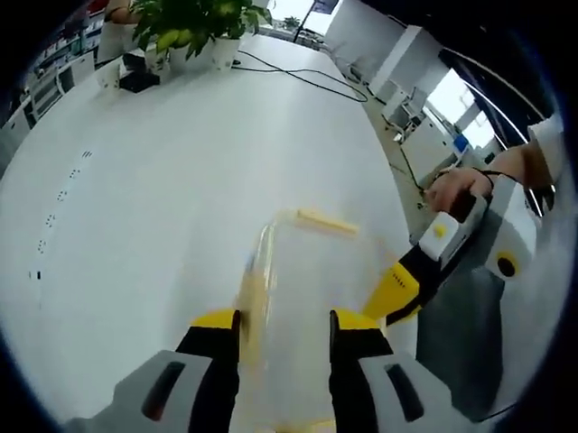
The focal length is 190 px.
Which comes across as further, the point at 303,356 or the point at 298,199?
the point at 298,199

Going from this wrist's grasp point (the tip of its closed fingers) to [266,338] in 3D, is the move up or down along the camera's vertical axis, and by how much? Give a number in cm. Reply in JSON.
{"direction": "down", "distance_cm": 6.5}

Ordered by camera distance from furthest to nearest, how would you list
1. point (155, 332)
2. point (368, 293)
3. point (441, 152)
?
1. point (441, 152)
2. point (368, 293)
3. point (155, 332)

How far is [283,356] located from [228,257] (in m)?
0.120

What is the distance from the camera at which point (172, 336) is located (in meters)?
0.136

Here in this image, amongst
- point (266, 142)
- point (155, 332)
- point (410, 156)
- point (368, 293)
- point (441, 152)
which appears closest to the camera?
point (155, 332)

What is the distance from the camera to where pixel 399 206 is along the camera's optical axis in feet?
1.119

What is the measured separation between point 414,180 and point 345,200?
8.164 ft

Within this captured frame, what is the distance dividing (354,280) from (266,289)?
116mm

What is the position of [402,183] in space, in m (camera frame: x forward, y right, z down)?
(1.921, 1.380, -0.479)

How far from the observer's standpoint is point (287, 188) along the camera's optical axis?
0.260m

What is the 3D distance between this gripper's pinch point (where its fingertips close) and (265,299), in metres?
0.069

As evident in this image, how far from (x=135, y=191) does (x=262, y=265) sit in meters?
0.186

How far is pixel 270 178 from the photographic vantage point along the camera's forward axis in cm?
25.8

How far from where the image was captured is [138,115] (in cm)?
23.4

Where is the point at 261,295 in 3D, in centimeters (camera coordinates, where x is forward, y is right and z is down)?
(18.5, -2.5, 7.3)

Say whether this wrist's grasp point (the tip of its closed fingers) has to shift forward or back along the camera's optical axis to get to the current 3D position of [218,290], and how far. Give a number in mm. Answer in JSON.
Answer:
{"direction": "forward", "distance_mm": 49}

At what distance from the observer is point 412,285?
10.2 centimetres

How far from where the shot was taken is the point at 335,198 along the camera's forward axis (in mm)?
281

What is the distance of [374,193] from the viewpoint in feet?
1.067

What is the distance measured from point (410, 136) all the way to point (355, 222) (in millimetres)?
2923

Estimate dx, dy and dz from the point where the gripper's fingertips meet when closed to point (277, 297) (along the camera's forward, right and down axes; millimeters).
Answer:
(66, -6, 26)

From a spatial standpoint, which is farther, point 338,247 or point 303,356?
point 338,247

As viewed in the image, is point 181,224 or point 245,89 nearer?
point 181,224

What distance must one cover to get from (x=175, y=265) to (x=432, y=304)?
40.5 cm

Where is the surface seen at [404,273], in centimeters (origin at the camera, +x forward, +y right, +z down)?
(11.0, 8.1, 3.4)

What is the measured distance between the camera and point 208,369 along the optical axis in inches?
1.84
